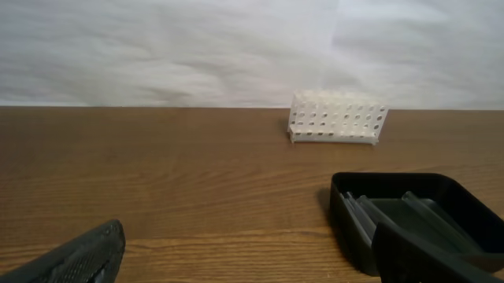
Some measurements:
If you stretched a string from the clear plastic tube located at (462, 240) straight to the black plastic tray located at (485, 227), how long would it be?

A string stretched from the clear plastic tube located at (462, 240) to the black plastic tray located at (485, 227) would measure 3.0 cm.

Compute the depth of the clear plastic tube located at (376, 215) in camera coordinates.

The scene depth at the clear plastic tube located at (376, 215) is 34.8 cm.

